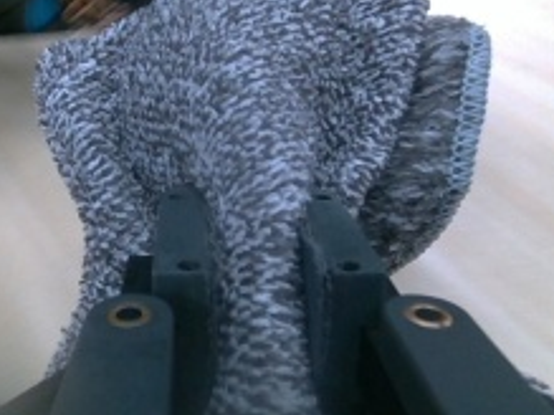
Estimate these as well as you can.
Q: For the log: distance between the surface at x=464, y=84 and the bunched grey cloth at x=269, y=105?
a. 21 mm b. 89 mm c. 185 mm d. 43 mm
A: d.
Q: How much distance separates the camera from the bunched grey cloth at x=269, y=105?
a. 99 mm b. 54 mm c. 16 mm d. 29 mm
A: a.
Q: Tell me the distance from the camera to the surface at x=464, y=84.
a. 515 mm b. 245 mm c. 117 mm
A: c.
Q: I'd like the distance from the camera to the surface at x=117, y=340.
a. 308 mm b. 65 mm c. 183 mm d. 109 mm
A: b.
Q: Would the surface at x=385, y=148 be farther from the viewpoint than the surface at x=3, y=241?
a. No b. Yes
A: a.
Q: Give the depth of the surface at x=44, y=302 relative to the camera.
a. 174 mm b. 80 mm c. 17 mm d. 37 mm
A: a.
